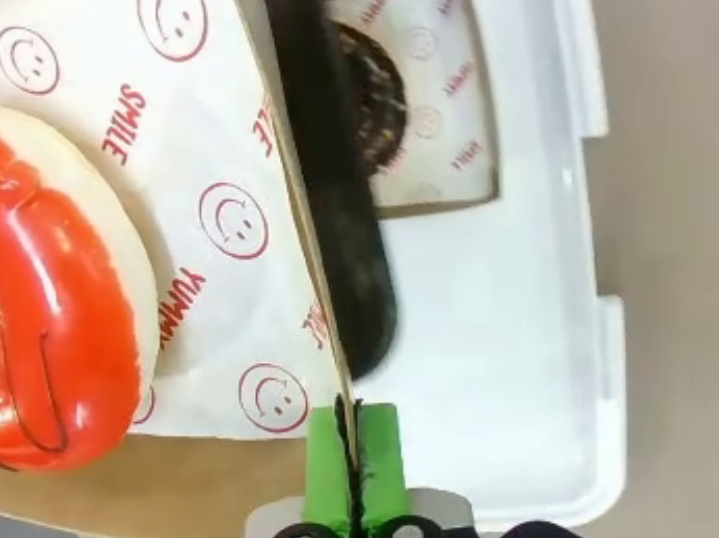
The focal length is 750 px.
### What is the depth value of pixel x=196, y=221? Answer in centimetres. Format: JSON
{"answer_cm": 15.1}

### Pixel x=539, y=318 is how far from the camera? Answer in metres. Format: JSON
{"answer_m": 0.462}

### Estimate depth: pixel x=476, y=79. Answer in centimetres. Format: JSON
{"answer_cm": 39.6}

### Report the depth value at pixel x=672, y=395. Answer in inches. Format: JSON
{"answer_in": 18.8}

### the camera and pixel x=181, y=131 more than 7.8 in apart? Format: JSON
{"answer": false}

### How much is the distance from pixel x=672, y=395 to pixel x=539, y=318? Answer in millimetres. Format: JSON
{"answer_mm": 115}

